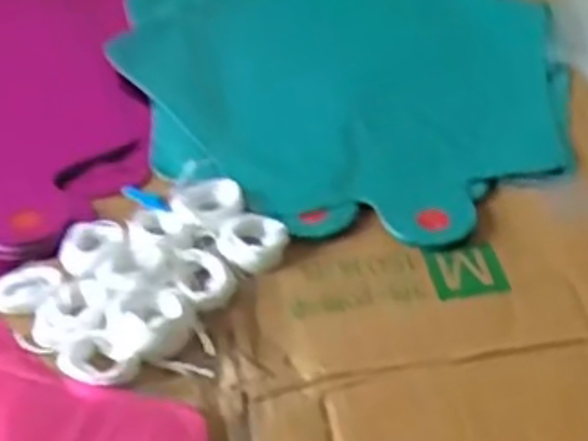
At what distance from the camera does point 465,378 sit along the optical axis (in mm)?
417

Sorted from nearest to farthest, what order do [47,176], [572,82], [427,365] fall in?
[427,365] → [47,176] → [572,82]

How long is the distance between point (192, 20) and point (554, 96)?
0.676 ft

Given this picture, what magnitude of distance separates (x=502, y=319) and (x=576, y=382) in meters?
0.043

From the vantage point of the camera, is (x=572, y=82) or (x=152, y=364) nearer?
(x=152, y=364)

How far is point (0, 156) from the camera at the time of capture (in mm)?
522

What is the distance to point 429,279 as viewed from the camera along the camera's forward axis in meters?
0.457

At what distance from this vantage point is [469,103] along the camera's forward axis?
55.2 centimetres

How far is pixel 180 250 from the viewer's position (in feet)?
1.511

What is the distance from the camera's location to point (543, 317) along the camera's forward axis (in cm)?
43.8

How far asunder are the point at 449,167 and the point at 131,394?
19.7cm

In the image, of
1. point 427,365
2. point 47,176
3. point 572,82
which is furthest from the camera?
point 572,82

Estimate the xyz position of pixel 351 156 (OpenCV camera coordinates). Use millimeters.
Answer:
(29, -31, 513)

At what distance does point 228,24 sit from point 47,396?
0.883 feet

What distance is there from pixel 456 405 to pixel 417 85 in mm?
210

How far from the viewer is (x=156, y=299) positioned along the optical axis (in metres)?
0.432

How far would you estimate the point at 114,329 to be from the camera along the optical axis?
16.68 inches

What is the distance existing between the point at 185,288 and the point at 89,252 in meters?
0.050

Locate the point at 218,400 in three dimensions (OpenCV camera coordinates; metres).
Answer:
(-0.030, 0.072, 0.413)

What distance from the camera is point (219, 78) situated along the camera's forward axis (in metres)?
0.564

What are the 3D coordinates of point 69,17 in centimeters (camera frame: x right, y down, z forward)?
(-12.6, -11.3, 60.8)

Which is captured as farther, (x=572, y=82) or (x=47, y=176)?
(x=572, y=82)
